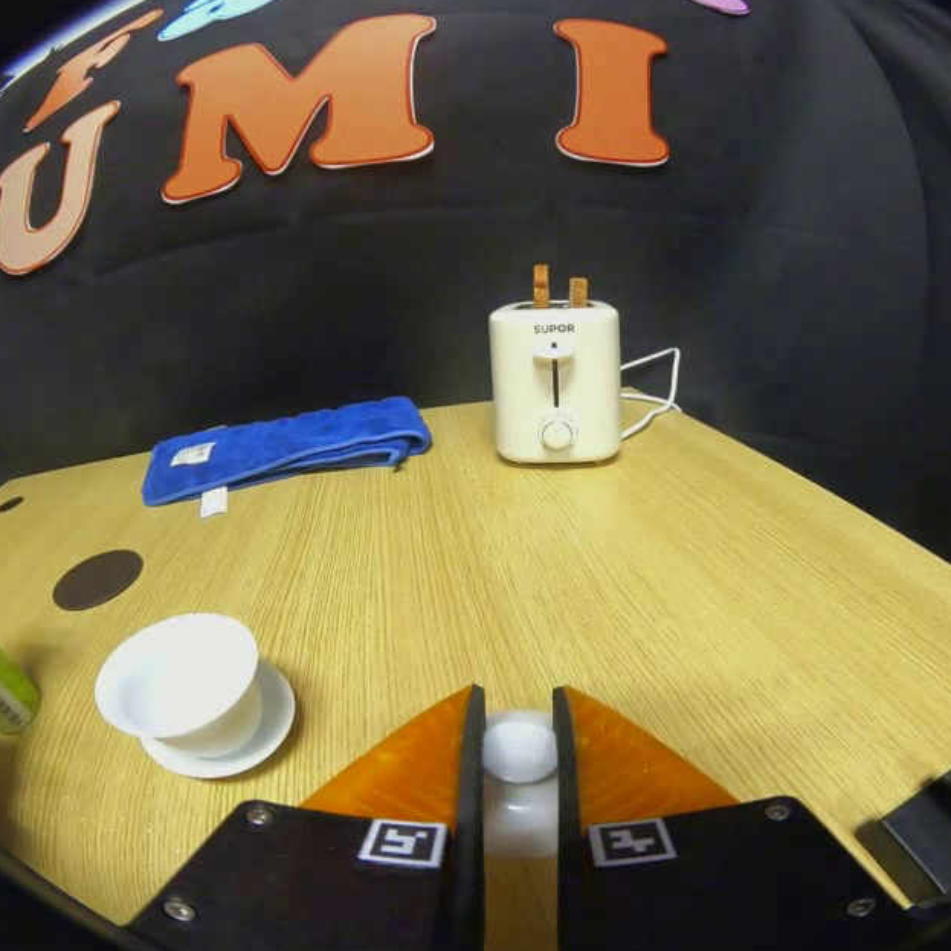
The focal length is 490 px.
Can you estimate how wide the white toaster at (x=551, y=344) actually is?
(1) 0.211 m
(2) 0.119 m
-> 2
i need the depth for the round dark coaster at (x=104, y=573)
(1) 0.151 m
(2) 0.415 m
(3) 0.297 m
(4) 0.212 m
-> 3
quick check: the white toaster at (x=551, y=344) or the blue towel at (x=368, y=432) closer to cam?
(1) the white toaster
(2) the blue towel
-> 1
